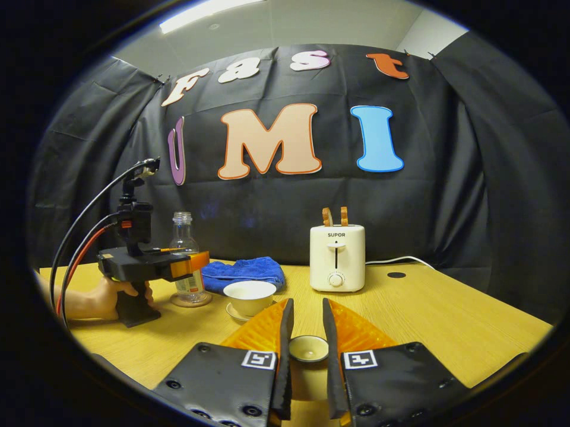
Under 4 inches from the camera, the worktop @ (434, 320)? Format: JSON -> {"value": false}
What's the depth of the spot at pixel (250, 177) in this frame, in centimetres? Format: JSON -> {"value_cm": 67.7}
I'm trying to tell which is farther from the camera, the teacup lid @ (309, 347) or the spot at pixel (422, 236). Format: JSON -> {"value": "spot at pixel (422, 236)"}
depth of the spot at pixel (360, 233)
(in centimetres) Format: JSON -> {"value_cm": 38.2}
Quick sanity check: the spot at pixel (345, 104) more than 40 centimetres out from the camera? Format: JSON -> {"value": true}
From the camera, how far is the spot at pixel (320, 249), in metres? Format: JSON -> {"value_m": 0.410}
